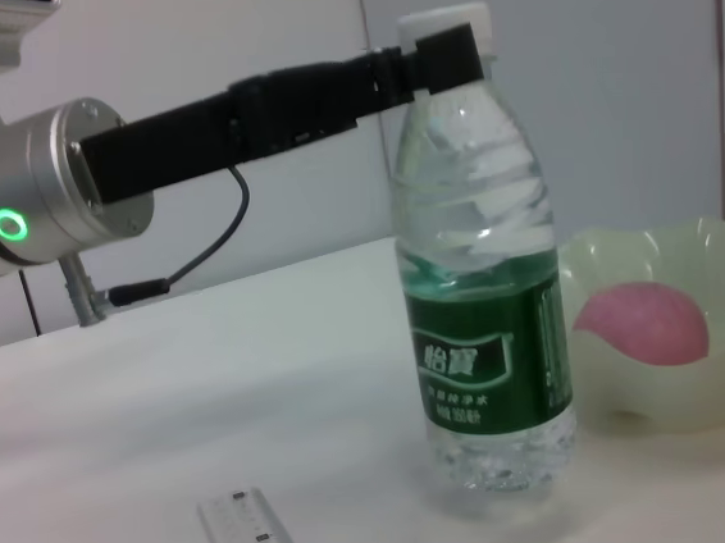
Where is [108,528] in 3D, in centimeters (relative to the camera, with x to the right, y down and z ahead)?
(-11.8, 12.0, 36.5)

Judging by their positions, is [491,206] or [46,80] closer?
[491,206]

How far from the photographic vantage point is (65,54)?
0.674 metres

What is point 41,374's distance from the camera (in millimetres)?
588

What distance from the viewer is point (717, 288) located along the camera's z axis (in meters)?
0.479

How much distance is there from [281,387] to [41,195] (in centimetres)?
24.7

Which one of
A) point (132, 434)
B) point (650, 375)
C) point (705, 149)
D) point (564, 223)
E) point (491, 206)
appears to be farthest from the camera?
point (564, 223)

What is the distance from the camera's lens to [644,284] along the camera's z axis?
397mm

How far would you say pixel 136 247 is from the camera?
735 mm

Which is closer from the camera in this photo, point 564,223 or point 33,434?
point 33,434

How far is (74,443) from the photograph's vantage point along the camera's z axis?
460 mm

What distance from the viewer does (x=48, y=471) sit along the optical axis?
1.417 feet

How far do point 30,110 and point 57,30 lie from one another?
0.235 feet

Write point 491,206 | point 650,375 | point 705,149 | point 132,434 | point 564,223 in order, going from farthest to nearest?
1. point 564,223
2. point 705,149
3. point 132,434
4. point 650,375
5. point 491,206

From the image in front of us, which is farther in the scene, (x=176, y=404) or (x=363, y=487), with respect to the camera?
(x=176, y=404)

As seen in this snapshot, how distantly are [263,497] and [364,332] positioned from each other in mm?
217

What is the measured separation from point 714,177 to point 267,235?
43.5 centimetres

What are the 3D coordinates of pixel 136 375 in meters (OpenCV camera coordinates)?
(-0.160, 0.074, 0.555)

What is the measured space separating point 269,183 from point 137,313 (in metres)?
0.184

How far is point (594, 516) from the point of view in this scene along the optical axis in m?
0.315

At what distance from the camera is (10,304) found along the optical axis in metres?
0.696

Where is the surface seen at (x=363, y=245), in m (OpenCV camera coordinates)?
(0.001, -0.029, 0.840)

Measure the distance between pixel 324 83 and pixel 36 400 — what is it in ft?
1.245
